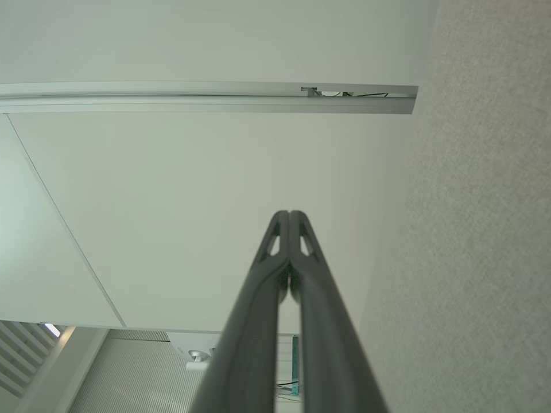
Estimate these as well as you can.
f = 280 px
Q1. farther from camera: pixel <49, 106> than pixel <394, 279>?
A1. yes

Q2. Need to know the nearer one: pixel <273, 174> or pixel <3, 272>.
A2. Checking pixel <273, 174> against pixel <3, 272>, the one with less depth is pixel <273, 174>.

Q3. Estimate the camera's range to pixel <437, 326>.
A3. From the viewpoint of this photo, pixel <437, 326> is 24.9 cm away.

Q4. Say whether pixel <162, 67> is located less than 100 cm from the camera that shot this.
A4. yes

